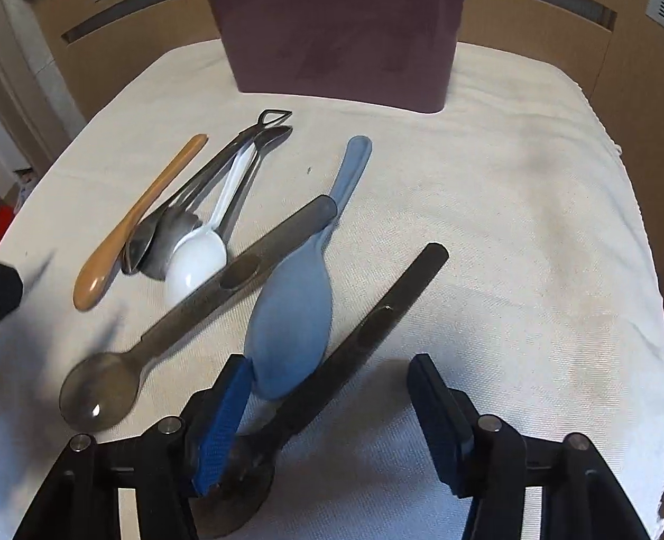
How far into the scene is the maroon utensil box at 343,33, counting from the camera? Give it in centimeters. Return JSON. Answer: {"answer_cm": 17.5}
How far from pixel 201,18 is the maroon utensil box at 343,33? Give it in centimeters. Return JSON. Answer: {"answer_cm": 31.8}
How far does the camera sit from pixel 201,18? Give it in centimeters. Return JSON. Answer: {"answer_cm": 33.1}
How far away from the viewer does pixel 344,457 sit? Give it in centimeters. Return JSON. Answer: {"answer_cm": 10.7}
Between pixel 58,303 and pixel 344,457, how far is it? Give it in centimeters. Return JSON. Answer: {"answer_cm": 19.0}
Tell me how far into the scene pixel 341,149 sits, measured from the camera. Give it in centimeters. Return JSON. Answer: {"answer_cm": 19.4}
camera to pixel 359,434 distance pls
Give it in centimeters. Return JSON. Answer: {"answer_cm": 11.1}
